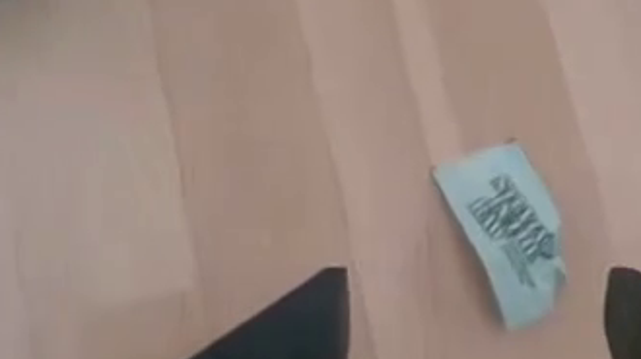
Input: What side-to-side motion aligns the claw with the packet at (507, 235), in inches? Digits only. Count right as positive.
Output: 0.9
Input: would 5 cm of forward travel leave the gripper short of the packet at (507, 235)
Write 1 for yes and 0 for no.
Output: 1
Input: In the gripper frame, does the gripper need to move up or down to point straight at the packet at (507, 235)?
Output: down
